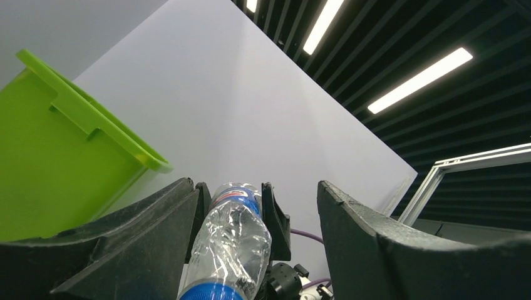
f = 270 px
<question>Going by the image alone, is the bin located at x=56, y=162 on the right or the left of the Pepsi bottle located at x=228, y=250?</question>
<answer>Left.</answer>
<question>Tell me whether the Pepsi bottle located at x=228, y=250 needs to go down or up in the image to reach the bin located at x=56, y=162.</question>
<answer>Up.</answer>
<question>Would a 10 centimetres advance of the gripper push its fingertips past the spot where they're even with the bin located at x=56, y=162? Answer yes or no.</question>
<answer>No.</answer>
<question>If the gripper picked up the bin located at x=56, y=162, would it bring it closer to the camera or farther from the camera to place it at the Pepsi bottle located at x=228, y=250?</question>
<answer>Closer.</answer>
